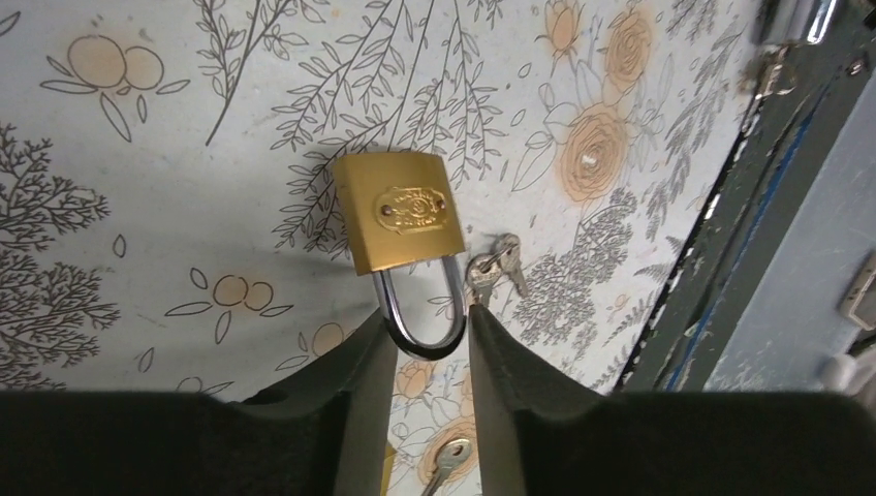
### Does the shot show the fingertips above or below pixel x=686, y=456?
Above.

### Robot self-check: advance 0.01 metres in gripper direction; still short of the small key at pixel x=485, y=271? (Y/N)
Y.

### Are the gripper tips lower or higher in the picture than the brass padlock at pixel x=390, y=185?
Lower.

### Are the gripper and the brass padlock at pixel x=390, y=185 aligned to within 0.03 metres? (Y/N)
N.

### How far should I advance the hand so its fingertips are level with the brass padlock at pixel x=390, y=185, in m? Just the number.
0.01

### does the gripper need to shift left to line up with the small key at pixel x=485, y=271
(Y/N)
N.

